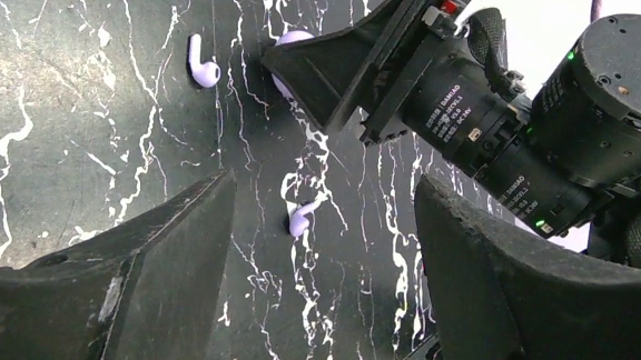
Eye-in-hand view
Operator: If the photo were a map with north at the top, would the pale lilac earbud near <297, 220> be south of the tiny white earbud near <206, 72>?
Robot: yes
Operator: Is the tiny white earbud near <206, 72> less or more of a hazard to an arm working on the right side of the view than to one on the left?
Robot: less
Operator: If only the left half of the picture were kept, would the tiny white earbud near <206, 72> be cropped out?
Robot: no
